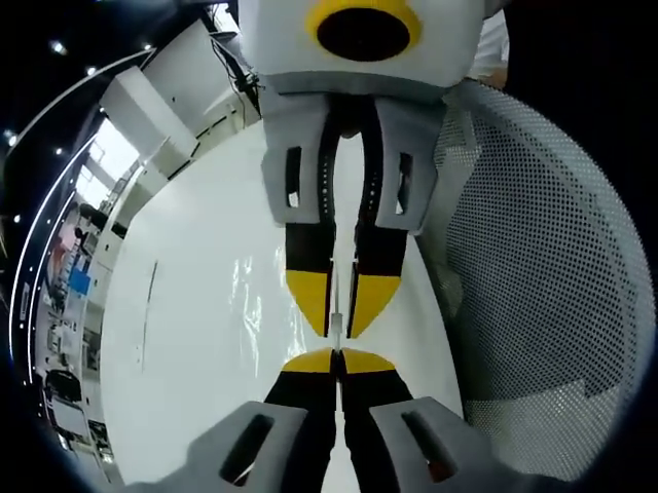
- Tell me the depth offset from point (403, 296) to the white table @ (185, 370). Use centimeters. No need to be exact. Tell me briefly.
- The white table @ (185, 370) is 4 cm farther back.
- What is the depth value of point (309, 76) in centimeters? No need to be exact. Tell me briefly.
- 6 cm from the camera.
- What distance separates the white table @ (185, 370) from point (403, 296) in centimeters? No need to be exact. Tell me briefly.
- 36 cm
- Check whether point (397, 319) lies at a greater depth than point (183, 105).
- No
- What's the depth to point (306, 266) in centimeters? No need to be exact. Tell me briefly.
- Around 11 cm.
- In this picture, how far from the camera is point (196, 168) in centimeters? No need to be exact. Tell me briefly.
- 63 cm, roughly.
